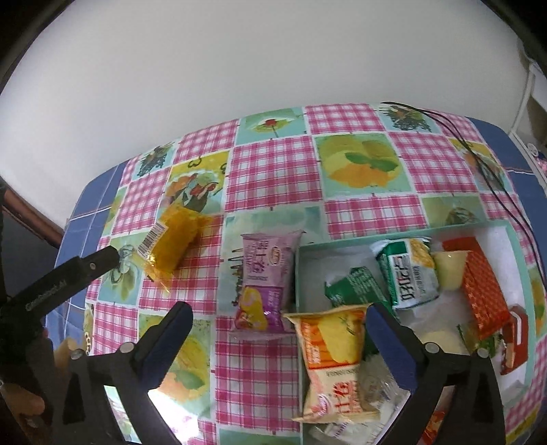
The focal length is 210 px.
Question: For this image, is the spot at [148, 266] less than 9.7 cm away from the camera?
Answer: no

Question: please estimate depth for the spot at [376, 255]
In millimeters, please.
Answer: 188

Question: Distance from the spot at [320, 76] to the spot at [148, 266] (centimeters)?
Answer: 38.9

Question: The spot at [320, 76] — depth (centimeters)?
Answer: 27.4

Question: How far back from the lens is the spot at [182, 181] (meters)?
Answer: 0.305

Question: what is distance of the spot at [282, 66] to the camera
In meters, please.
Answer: 0.262

